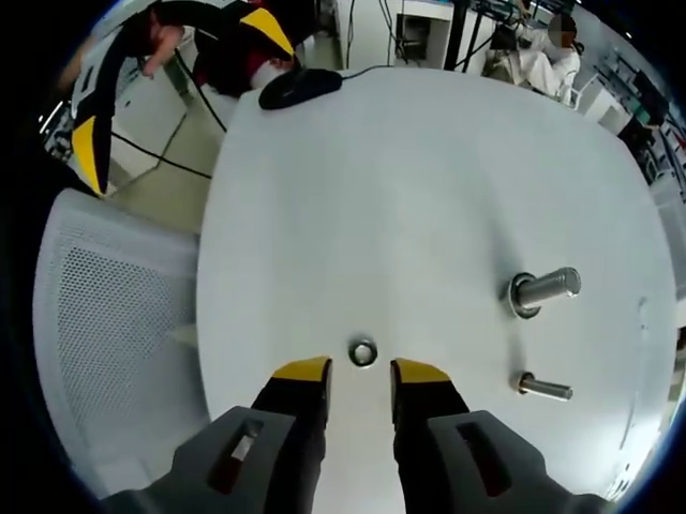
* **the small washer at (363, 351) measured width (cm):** 1.8
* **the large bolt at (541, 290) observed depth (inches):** 4.0
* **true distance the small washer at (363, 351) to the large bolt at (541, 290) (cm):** 12.3
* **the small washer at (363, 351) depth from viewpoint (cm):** 14.2
